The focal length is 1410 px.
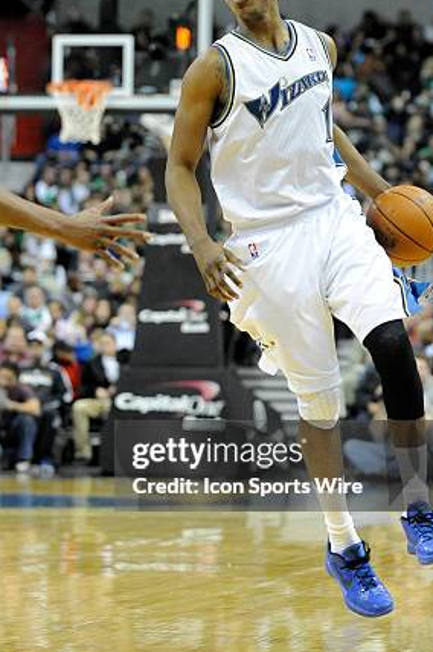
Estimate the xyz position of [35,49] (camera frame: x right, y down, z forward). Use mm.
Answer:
(-1710, -2612, 13243)

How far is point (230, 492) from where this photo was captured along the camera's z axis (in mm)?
10887

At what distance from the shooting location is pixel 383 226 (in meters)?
5.64

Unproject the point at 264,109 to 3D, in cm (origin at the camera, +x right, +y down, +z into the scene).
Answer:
(18, -81, 524)

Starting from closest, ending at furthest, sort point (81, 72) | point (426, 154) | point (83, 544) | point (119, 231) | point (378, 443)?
point (119, 231)
point (83, 544)
point (378, 443)
point (81, 72)
point (426, 154)

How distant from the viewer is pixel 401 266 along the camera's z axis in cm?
572

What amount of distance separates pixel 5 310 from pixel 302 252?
32.7 feet

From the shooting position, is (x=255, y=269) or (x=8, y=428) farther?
(x=8, y=428)

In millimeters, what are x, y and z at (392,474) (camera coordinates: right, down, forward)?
(1404, 1180, 11257)

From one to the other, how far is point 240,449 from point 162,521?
3040mm

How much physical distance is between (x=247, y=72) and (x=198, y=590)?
86.5 inches

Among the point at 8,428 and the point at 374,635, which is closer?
the point at 374,635

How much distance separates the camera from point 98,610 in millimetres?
5469

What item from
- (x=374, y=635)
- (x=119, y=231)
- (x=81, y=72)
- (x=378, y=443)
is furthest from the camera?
(x=81, y=72)

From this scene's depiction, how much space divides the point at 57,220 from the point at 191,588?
2673 mm

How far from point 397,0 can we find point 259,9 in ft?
60.8

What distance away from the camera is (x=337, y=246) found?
522 cm

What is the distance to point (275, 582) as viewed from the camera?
20.2ft

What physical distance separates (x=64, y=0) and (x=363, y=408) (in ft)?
15.8

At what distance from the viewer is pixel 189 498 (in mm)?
10451

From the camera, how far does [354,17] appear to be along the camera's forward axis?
23372mm

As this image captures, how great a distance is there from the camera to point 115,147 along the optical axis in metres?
18.3

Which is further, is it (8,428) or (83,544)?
(8,428)
